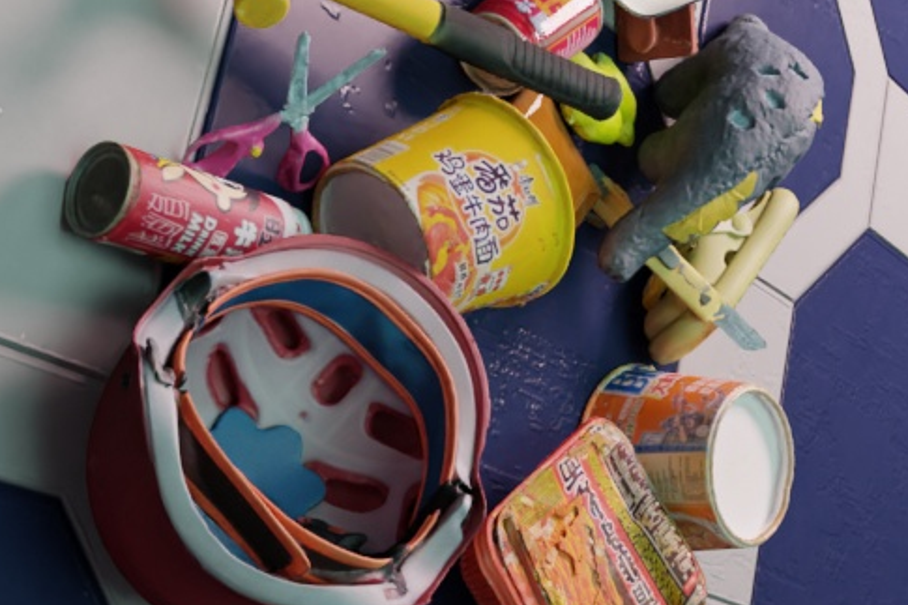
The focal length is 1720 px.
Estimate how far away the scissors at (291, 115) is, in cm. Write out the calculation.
Edges: (185, 160), (384, 49)
Real size across the view ~ 13.2 cm
Apparent size = sqrt((384 - 185)**2 + (160 - 49)**2) = 228 px
Distance from the camera = focal length * real size / apparent size = 1720 * 13.2 / 228 = 99.6 cm
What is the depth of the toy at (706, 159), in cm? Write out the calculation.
Edges: (600, 251), (820, 75)
Real size across the view ~ 21.6 cm
Apparent size = sqrt((820 - 600)**2 + (251 - 75)**2) = 282 px
Distance from the camera = focal length * real size / apparent size = 1720 * 21.6 / 282 = 131.7 cm
